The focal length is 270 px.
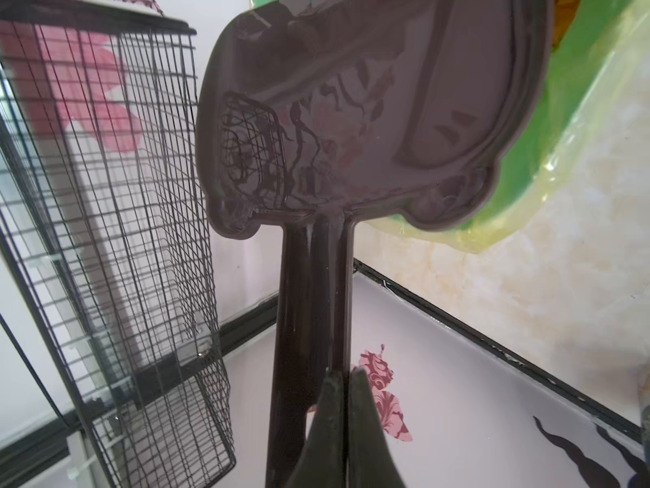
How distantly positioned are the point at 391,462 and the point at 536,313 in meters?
0.400

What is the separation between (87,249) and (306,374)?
0.960 ft

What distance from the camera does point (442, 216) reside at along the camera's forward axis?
0.088m

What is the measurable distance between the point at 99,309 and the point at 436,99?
366mm

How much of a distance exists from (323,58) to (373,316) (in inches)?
19.11

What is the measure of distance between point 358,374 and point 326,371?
0.012 m

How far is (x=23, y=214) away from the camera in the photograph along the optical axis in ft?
0.791

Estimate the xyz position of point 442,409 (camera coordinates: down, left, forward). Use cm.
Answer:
(22.3, -17.0, 39.2)

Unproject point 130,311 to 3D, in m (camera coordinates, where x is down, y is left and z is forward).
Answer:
(0.072, 0.223, 0.332)

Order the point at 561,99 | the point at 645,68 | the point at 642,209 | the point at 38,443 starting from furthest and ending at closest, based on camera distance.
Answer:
1. the point at 38,443
2. the point at 642,209
3. the point at 645,68
4. the point at 561,99

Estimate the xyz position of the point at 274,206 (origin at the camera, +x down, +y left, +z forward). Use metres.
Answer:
(-0.014, 0.019, 0.106)

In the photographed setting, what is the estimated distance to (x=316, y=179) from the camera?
0.101m

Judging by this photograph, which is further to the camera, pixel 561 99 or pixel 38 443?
pixel 38 443

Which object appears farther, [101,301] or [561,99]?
[101,301]

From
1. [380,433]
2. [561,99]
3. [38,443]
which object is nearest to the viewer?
[380,433]

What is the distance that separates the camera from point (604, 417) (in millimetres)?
367

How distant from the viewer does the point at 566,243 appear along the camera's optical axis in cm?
30.6

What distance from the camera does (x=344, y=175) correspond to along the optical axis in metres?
0.098

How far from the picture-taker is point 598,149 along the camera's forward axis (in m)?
0.263

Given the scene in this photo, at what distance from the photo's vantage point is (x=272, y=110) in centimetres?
10.2

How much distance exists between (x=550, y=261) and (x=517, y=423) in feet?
0.739

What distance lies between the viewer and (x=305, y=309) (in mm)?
100

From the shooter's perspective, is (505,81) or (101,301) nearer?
(505,81)
